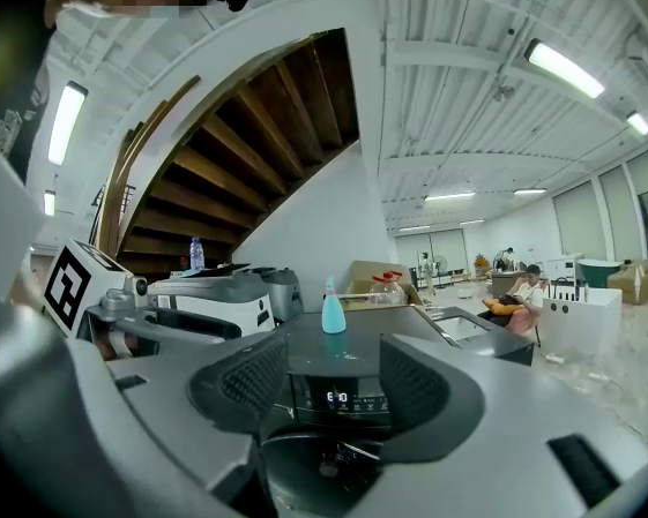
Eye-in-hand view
Checking: how far is the lit display at (335, 396) from my camera right now? Use metres. ~0.32 m.
Could you tell me how far apart the lit display at (335, 396) and the surface at (225, 291) really are? Use metres. ~0.61 m.
Need depth of the surface at (225, 291) from the camera. Use metres. ~0.71 m.
What is the true 3D distance from the surface at (245, 172) to the surface at (354, 204)? Use metres. ~1.16 m.
Guess how far the surface at (354, 204) is from the lens. Use metres. ~1.86 m.
Compare the surface at (245, 172) with the surface at (274, 127): which one is closer to the camera? The surface at (274, 127).
